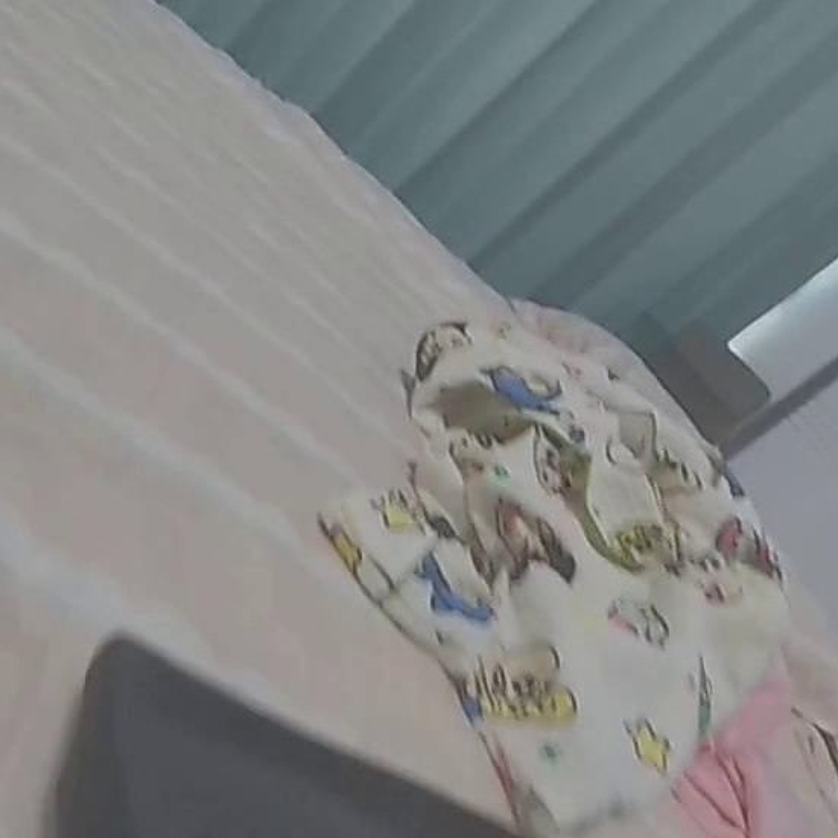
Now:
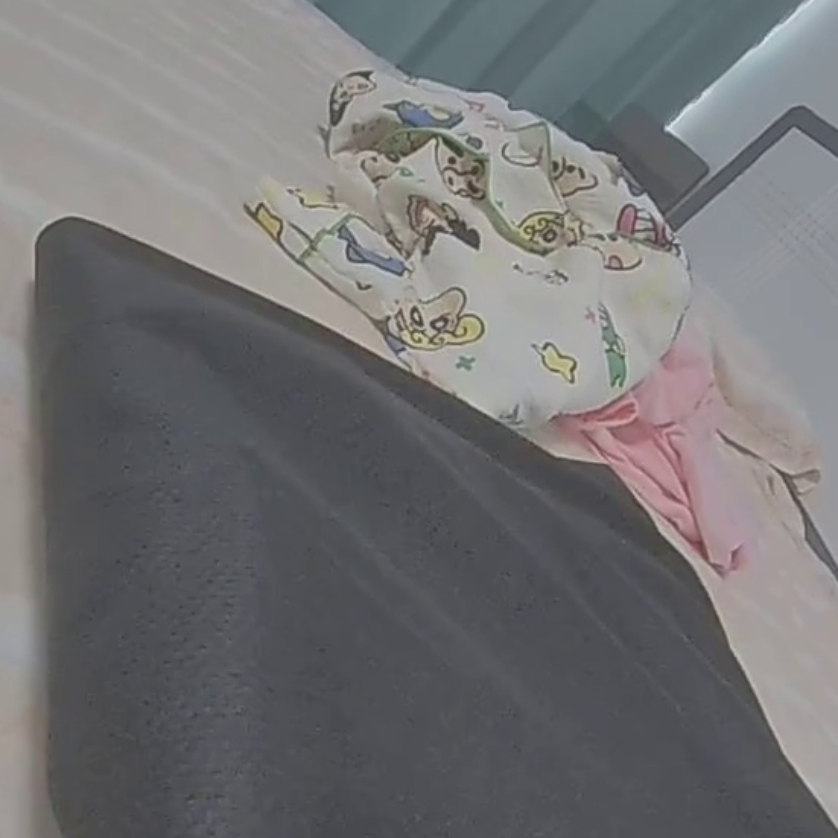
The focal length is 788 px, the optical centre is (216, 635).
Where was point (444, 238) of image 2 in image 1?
[538, 568]
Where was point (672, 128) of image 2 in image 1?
[735, 346]
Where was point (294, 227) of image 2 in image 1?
[374, 562]
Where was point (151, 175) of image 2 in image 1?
[216, 495]
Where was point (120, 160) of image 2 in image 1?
[182, 475]
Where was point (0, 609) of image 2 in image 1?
out of view
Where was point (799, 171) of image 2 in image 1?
out of view
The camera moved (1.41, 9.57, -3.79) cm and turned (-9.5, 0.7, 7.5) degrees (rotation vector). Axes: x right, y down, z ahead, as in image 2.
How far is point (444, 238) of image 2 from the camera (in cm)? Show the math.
In image 1: (538, 568)
Lens distortion: too large to triangulate
Depth by eye ≈ 34.9 cm
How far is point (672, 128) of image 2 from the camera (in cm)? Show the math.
In image 1: (735, 346)
Lens distortion: too large to triangulate
Depth by eye ≈ 134.7 cm
